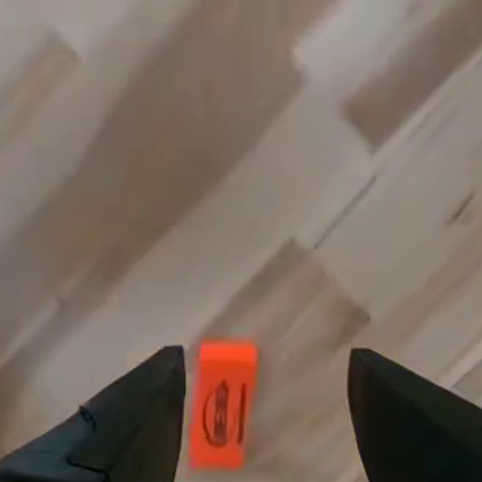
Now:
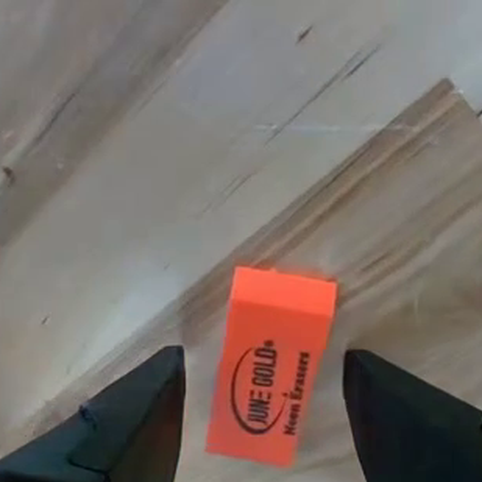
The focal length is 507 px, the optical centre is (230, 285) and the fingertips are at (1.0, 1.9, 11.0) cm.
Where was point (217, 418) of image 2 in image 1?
[193, 438]
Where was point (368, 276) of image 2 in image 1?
[270, 340]
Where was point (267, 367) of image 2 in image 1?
[223, 399]
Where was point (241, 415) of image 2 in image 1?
[209, 434]
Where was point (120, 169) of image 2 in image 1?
[133, 293]
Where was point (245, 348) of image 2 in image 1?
[210, 388]
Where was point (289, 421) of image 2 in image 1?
[241, 432]
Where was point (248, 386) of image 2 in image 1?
[213, 412]
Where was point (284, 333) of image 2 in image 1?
[231, 375]
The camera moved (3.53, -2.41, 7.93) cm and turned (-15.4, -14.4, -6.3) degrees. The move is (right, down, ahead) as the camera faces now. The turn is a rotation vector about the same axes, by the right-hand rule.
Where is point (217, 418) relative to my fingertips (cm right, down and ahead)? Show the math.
In image 1: (193, 438)
Lens distortion: small
Corrected for the turn = (193, 438) rotated by (15.4, 14.4, 6.3) degrees = (312, 300)
Disparity in y = 300 − 418 = -118 px
Pixels from centre = 300 − 285 = 15 px
Depth = (focal length × move down − pixels from centre × move ahead) ÷ disparity = (507 × (-2.41) − 15 × 7.93) ÷ (-118) = (-1221.87 − 118.95) ÷ (-118) = -1340.82 ÷ (-118) = 11.4 cm
Right of the camera = (x − centre x) × depth ÷ focal length = (217 − 230) × 11.4 ÷ 507 = -0.3 cm
Down from the camera = (y − centre y) × depth ÷ focal length = (418 − 285) × 11.4 ÷ 507 = 3.0 cm
Offset = (right, down, depth) − fingertips = (-0.3, 3.0, 11.4) − (1.0, 1.9, 11.0) = (-1.3, 1.1, 0.4) cm
Between the fingers? maybe
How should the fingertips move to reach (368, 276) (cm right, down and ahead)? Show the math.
In image 1: (270, 340)
Lens distortion: small
Corrected for the turn = (270, 340) rotated by (15.4, 14.4, 6.3) degrees = (406, 213)
Disparity in y = 213 − 276 = -63 px
Pixels from centre = 213 − 285 = -72 px
Depth = (focal length × move down − pixels from centre × move ahead) ÷ disparity = (507 × (-2.41) − (-72) × 7.93) ÷ (-63) = (-1221.87 − (-570.96)) ÷ (-63) = -650.91 ÷ (-63) = 10.3 cm
Right of the camera = (x − centre x) × depth ÷ focal length = (368 − 230) × 10.3 ÷ 507 = 2.8 cm
Down from the camera = (y − centre y) × depth ÷ focal length = (276 − 285) × 10.3 ÷ 507 = -0.2 cm
Offset = (right, down, depth) − fingertips = (2.8, -0.2, 10.3) − (1.0, 1.9, 11.0) = (1.8, -2.1, -0.7) cm
Between the fingers? no
